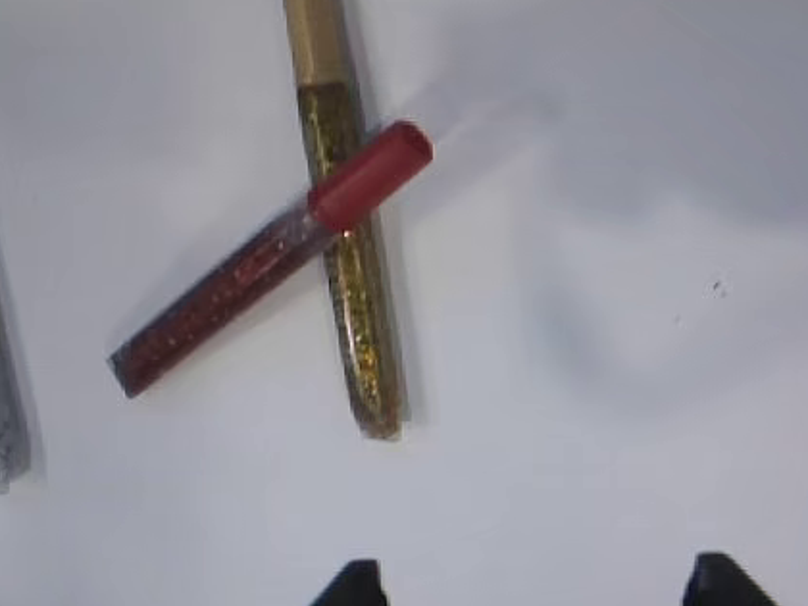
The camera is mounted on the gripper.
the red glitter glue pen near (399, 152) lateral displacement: 28 millimeters to the left.
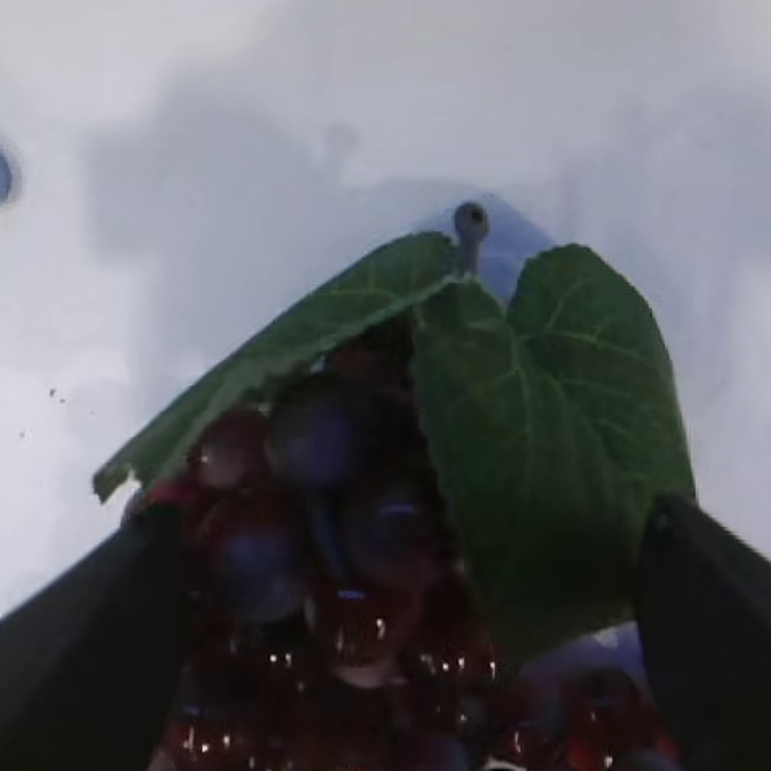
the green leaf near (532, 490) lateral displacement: 17 millimeters to the right.
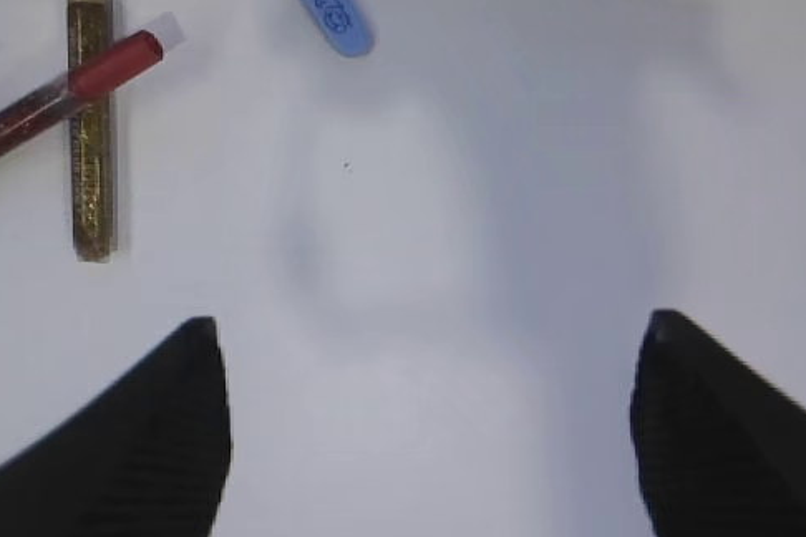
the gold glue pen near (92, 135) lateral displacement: 123 millimeters to the left.
